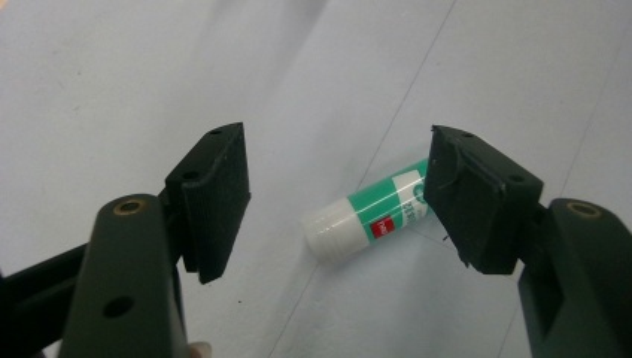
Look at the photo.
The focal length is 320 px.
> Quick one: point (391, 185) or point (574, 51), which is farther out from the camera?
point (574, 51)
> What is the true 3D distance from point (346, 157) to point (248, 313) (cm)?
9.8
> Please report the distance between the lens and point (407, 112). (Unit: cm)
18.3
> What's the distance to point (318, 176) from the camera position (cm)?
18.1
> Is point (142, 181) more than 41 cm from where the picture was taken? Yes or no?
no
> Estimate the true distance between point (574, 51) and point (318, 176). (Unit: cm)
15.9
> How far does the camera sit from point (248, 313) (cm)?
16.7
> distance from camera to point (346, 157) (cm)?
18.1
